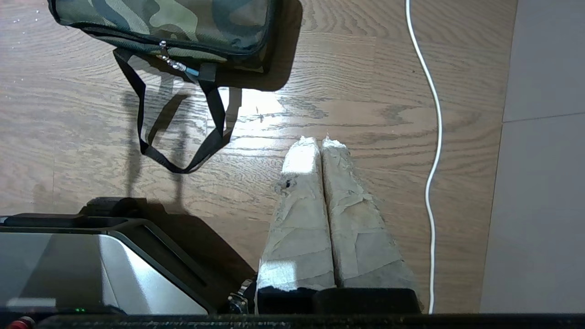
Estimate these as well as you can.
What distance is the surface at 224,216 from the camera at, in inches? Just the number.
24.0

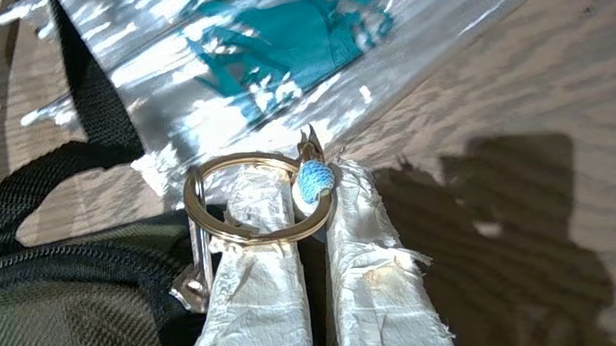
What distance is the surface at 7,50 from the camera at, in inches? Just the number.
12.6

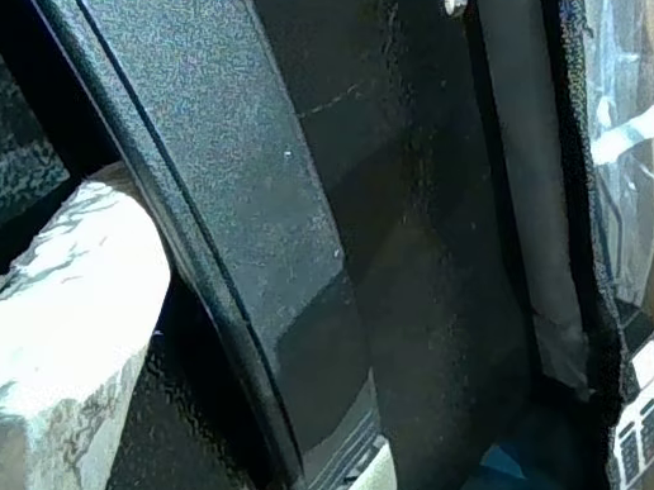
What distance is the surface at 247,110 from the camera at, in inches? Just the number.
4.7

